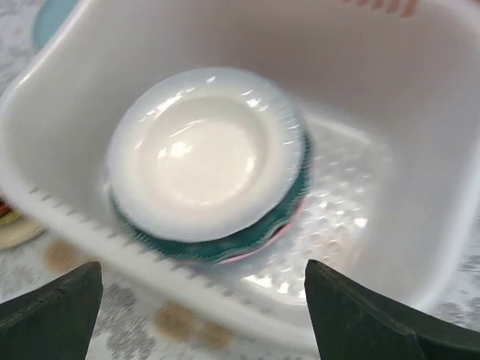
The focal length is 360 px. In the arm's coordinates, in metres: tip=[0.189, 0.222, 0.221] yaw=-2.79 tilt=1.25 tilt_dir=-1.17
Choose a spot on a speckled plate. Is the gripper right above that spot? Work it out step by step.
Speckled plate: pixel (252, 238)
Spot straight below the gripper: (220, 295)
Offset right in the image ≈ 0.017 m
Offset up in the image ≈ 0.066 m
Image right, in the arm's axes = (cos(yaw), sin(yaw)) = (cos(-2.79), sin(-2.79)) = (-0.939, -0.344)
Image up, in the arm's axes = (-sin(yaw), cos(yaw)) = (0.344, -0.939)
Move = offset right * image right + offset up * image up = 0.017 * (-0.939, -0.344) + 0.066 * (0.344, -0.939) = (0.007, -0.068) m
Target = tip + move = (0.189, 0.222) + (0.007, -0.068) = (0.196, 0.154) m
Length of the move = sqrt(0.007^2 + (-0.068)^2) = 0.068 m
Lined up (within 0.02 m)? 0.068 >= 0.02, so no
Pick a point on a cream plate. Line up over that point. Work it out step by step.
Cream plate: pixel (207, 151)
Spot straight below the gripper: (220, 295)
Offset right in the image ≈ -0.024 m
Offset up in the image ≈ 0.161 m
Image right, in the arm's axes = (cos(yaw), sin(yaw)) = (cos(-2.79), sin(-2.79)) = (-0.939, -0.344)
Image up, in the arm's axes = (-sin(yaw), cos(yaw)) = (0.344, -0.939)
Move = offset right * image right + offset up * image up = -0.024 * (-0.939, -0.344) + 0.161 * (0.344, -0.939) = (0.078, -0.143) m
Target = tip + move = (0.189, 0.222) + (0.078, -0.143) = (0.267, 0.079) m
Length of the move = sqrt(0.078^2 + (-0.143)^2) = 0.163 m
Lined up to begin with (within 0.02 m)? 0.163 >= 0.02, so no
